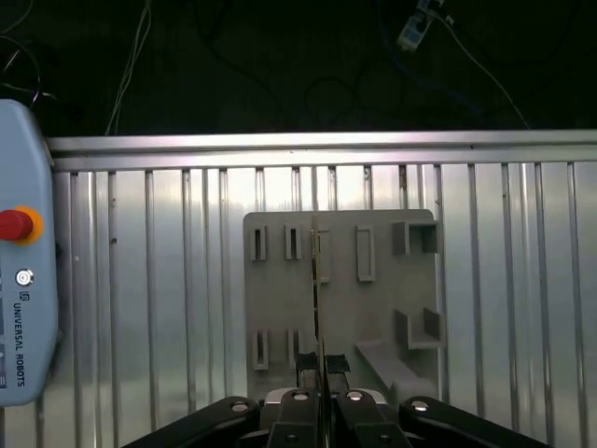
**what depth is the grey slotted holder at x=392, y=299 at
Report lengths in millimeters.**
Maybe 399 millimeters.

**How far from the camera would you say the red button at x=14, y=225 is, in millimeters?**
The red button at x=14, y=225 sits about 332 millimeters away.

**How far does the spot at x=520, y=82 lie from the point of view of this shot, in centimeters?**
Roughly 129.0 centimeters from the viewpoint.

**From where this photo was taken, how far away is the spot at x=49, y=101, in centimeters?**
Around 120.4 centimeters.

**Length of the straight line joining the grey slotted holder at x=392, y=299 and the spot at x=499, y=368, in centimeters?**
approx 14.9 centimeters

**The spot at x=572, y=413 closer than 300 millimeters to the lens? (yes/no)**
No

